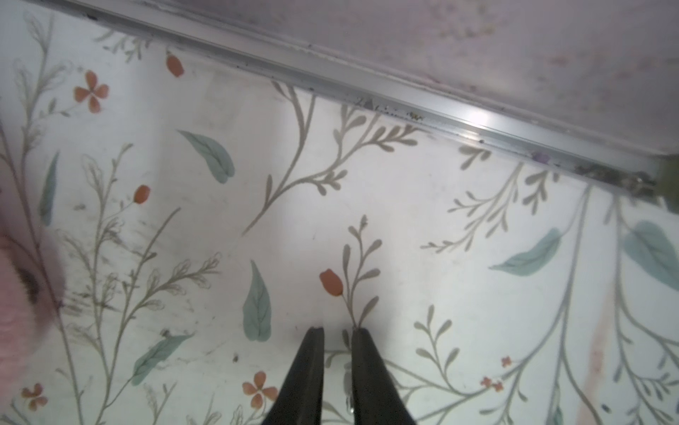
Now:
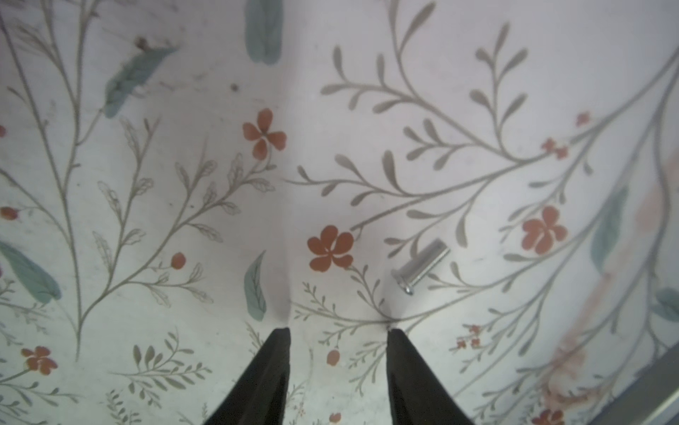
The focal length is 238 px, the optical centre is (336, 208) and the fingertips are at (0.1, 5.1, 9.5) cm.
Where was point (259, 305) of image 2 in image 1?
out of view
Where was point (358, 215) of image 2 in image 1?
out of view
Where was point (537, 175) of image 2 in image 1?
[484, 404]
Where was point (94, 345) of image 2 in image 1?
out of view
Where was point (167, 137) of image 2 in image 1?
[181, 397]
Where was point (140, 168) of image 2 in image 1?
[156, 422]
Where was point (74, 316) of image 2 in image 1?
out of view
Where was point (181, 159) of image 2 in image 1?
[191, 413]
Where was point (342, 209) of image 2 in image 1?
out of view
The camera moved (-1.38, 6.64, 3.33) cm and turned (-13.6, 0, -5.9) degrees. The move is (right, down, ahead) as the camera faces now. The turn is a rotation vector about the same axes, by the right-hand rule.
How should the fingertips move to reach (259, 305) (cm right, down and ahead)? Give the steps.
In image 1: out of view, so can't triangulate
Depth by eye ≈ 10.3 cm
Right of the camera ≈ -3.3 cm
Down from the camera ≈ 3.9 cm
Offset = (right, down, depth) − fingertips = (-3.3, 3.9, 10.3) − (0.1, 5.1, 9.5) = (-3.4, -1.2, 0.8) cm
Would closing now pinch that exact spot? maybe
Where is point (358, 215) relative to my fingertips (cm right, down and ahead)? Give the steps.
In image 1: out of view, so can't triangulate
Depth by eye ≈ 8.8 cm
Right of the camera = (x − centre x) × depth / focal length = (358 − 336) × 8.8 / 238 = 0.8 cm
Down from the camera = (y − centre y) × depth / focal length = (215 − 208) × 8.8 / 238 = 0.3 cm
Offset = (right, down, depth) − fingertips = (0.8, 0.3, 8.8) − (0.1, 5.1, 9.5) = (0.7, -4.8, -0.7) cm
Would closing now pinch that exact spot? no
